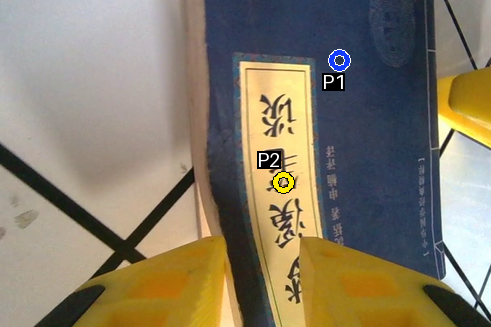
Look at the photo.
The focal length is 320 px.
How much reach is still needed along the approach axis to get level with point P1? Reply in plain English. 55 millimeters along the approach axis.
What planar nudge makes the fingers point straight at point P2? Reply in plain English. 7 millimeters to the right and 9 millimeters up to line up with point P2.
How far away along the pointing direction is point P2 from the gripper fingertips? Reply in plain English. Approx. 22 millimeters.
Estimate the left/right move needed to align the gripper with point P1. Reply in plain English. Roughly 30 millimeters to the right for point P1.
